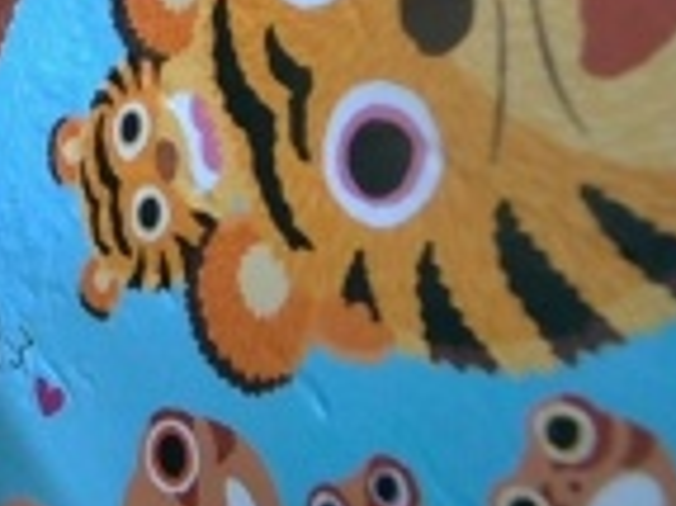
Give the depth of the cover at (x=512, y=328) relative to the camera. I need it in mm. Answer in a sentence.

The cover at (x=512, y=328) is at a depth of 61 mm.

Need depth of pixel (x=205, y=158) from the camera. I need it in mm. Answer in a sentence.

The scene depth at pixel (x=205, y=158) is 73 mm.

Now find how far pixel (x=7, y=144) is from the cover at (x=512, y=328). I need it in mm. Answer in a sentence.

The distance from the cover at (x=512, y=328) to pixel (x=7, y=144) is 46 mm.

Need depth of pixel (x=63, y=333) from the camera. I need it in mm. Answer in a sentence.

The camera sees pixel (x=63, y=333) at a depth of 80 mm.

